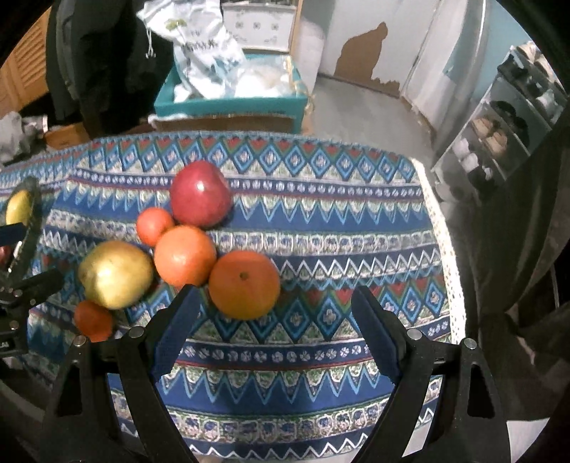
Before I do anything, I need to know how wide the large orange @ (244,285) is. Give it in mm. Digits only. 63
